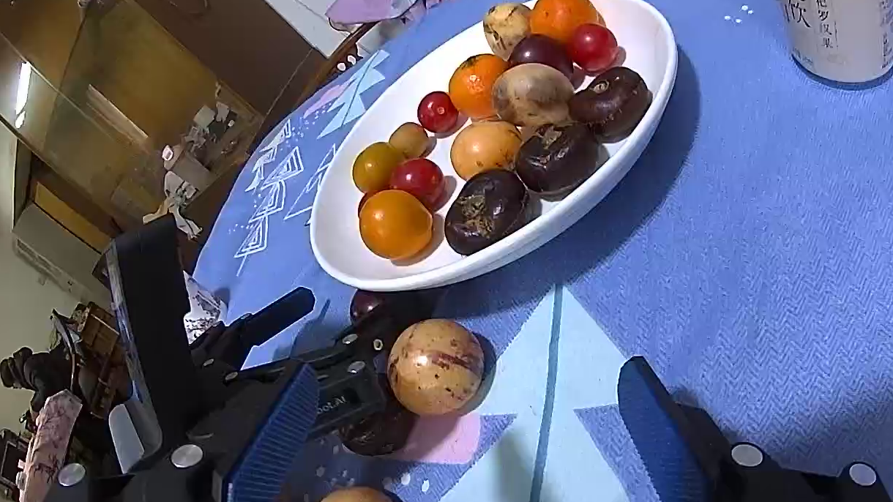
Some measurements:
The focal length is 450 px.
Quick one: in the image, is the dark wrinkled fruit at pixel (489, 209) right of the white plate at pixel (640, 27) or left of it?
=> left
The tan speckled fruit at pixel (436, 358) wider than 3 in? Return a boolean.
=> false
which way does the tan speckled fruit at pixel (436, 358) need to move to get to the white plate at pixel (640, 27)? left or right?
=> right
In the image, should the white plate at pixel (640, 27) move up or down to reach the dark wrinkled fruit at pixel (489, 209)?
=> down
